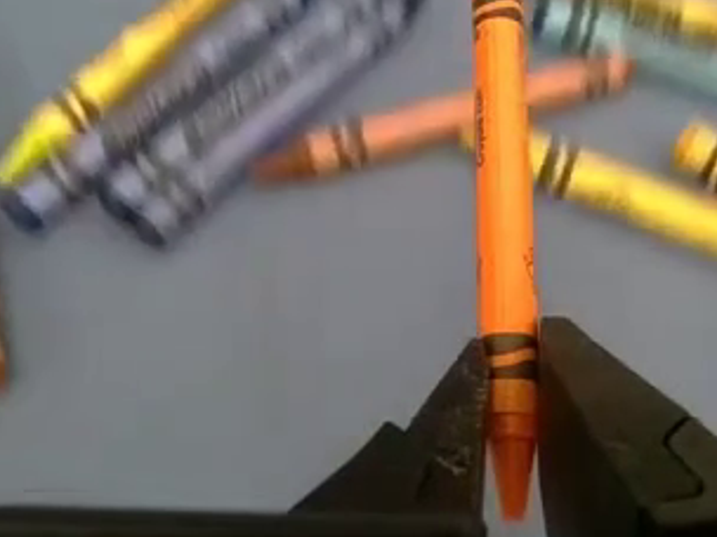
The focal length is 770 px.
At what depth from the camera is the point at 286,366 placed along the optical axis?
14.5cm

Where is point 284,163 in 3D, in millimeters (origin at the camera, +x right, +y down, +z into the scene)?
(-15, -22, 159)

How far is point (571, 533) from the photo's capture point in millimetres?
71

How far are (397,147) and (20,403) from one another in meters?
0.088

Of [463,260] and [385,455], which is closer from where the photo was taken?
[385,455]

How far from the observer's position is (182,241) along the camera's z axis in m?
0.156

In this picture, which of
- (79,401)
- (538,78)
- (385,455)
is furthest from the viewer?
(538,78)

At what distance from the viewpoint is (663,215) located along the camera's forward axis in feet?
0.511

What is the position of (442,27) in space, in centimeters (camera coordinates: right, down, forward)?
(2.1, -5.9, 18.3)

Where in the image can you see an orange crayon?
(501, 220)

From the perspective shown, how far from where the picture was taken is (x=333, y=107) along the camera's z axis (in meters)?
0.171

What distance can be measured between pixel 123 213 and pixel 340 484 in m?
0.105

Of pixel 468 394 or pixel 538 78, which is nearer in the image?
pixel 468 394

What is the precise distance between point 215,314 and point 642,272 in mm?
87

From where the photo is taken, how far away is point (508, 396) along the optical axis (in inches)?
3.53

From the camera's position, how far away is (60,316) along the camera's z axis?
0.485 ft

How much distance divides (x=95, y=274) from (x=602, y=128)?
0.114 meters

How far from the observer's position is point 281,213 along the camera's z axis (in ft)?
0.522
